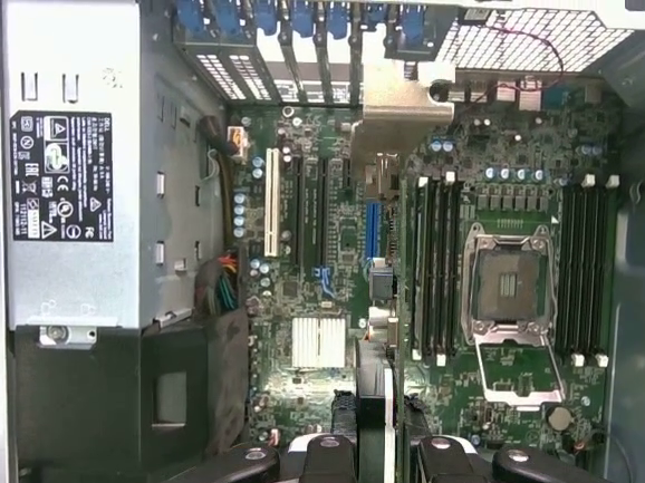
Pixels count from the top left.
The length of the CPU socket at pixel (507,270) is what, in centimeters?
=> Best guess, 13.6 cm.
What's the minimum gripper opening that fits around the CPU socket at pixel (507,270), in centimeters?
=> My estimate is 8.0 cm.
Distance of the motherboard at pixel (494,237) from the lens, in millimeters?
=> Roughly 366 mm from the viewpoint.
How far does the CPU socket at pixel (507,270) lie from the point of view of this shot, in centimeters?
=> About 36.8 cm from the camera.
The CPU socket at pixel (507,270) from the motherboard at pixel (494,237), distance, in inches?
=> roughly 1.2 in
